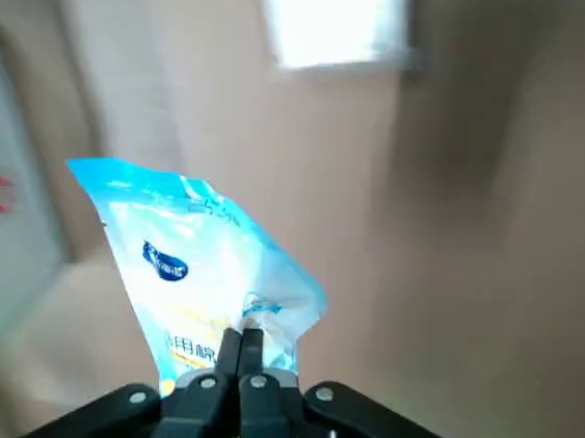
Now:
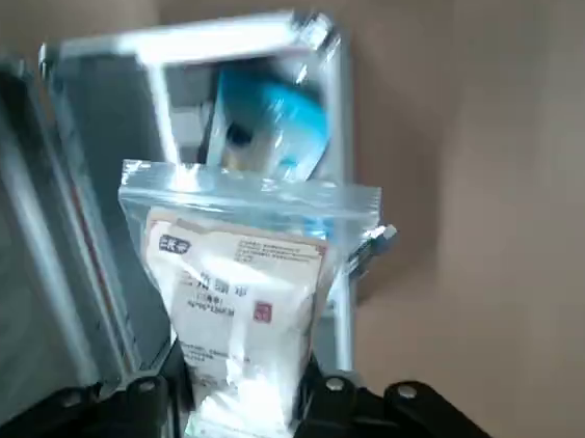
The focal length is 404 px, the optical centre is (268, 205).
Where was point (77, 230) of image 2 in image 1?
out of view
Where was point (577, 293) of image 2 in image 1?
hidden
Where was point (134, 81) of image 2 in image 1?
out of view
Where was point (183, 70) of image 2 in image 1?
out of view
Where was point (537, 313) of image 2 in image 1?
hidden
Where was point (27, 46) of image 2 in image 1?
out of view
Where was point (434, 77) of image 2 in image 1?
[47, 78]
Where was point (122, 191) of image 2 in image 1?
out of view
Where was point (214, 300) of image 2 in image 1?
out of view
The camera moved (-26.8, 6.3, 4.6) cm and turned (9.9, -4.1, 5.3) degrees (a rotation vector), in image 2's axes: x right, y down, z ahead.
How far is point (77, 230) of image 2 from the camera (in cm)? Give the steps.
In image 1: out of view, so can't triangulate
Depth by eye ≈ 24.8 cm
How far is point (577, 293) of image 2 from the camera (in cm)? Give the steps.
In image 1: hidden, so can't triangulate
Depth by eye ≈ 31.8 cm
